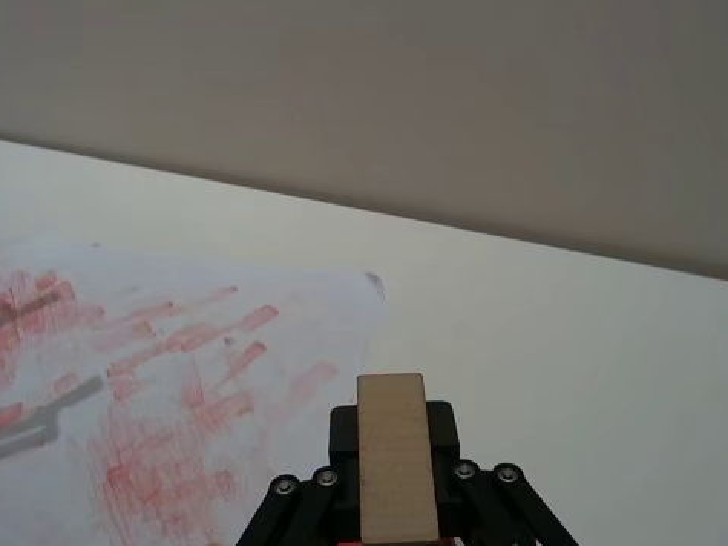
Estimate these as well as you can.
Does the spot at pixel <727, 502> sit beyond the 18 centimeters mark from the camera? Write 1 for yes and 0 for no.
1
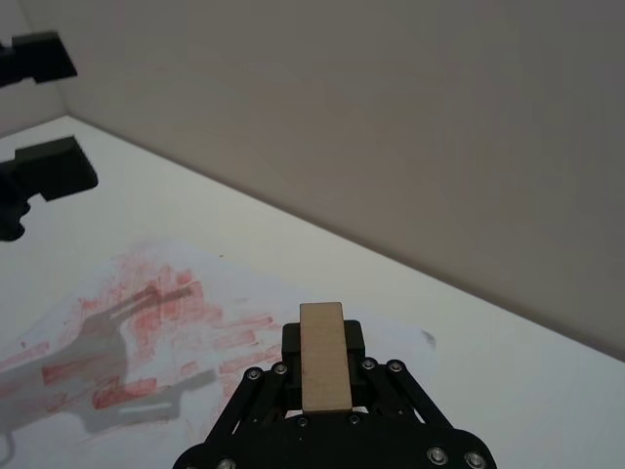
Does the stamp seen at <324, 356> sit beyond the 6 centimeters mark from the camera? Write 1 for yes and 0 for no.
1
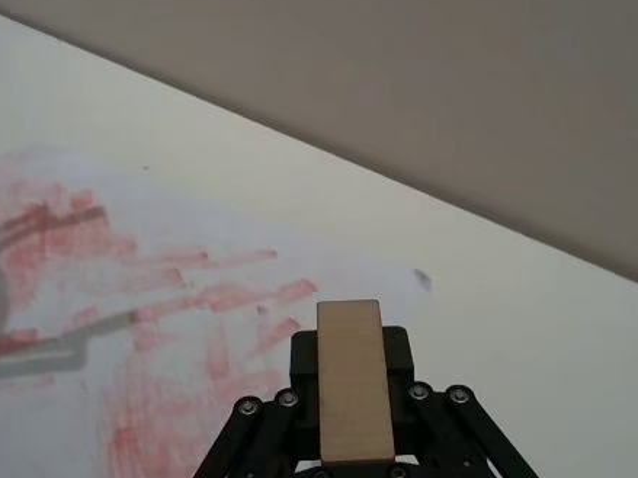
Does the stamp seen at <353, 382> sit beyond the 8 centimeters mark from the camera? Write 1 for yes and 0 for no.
1
